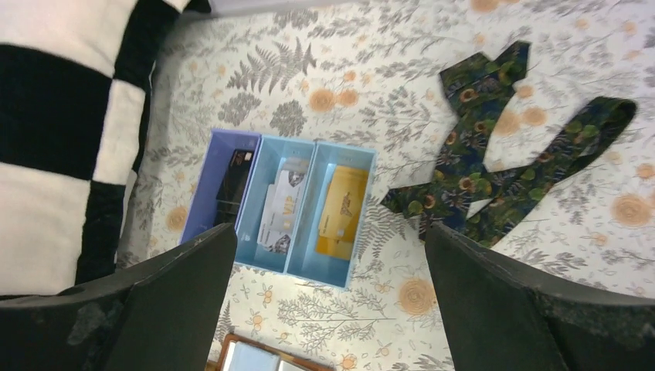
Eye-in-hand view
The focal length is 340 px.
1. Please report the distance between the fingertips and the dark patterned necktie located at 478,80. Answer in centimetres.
38.5 cm
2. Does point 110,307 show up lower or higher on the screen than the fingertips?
lower
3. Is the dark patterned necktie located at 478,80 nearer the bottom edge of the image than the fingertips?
no
